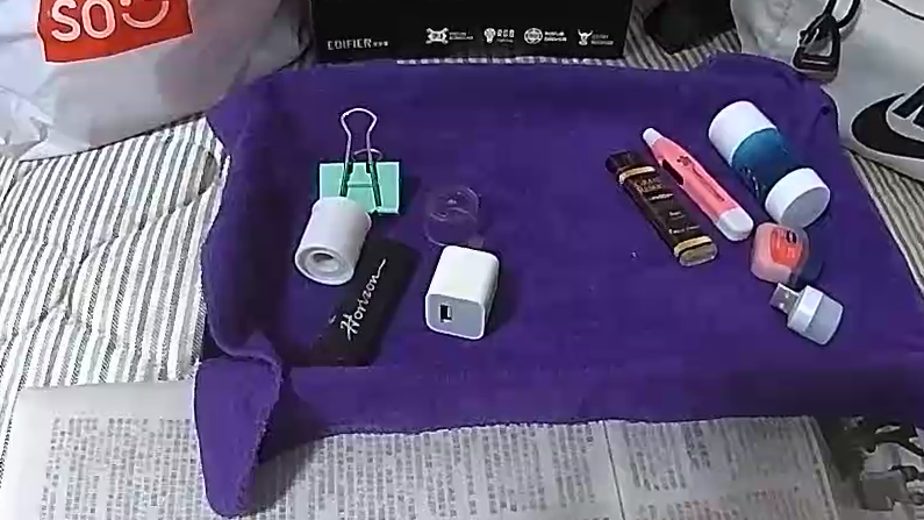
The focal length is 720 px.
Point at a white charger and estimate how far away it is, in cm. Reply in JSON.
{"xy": [460, 291], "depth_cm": 30.0}
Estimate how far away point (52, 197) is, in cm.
37.0
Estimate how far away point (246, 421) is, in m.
0.257
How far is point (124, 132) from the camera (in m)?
0.389
